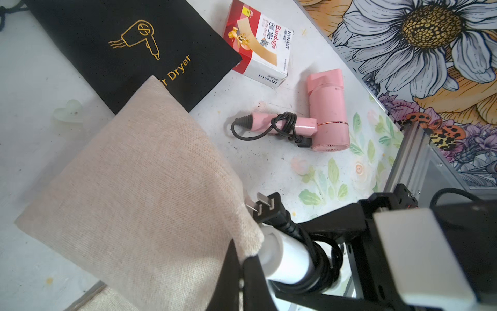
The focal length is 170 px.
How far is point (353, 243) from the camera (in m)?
0.154
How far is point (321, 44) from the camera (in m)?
0.449
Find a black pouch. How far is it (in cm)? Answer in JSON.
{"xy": [123, 41], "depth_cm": 27.7}
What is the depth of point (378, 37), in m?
0.458
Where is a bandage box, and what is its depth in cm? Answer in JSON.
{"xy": [257, 37], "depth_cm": 32.6}
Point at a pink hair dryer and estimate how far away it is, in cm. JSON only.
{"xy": [327, 125], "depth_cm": 32.6}
